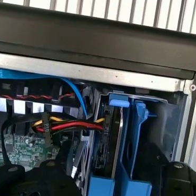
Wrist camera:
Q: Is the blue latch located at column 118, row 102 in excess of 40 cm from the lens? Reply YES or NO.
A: NO
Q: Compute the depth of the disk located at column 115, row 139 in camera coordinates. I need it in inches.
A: about 7.3 in
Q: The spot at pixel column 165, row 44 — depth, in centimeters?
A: about 15.8 cm
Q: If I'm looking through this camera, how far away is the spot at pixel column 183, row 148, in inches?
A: about 6.8 in
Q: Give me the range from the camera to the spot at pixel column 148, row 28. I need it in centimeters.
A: about 16.0 cm
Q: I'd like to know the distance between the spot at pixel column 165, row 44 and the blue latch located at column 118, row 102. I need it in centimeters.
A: about 5.8 cm
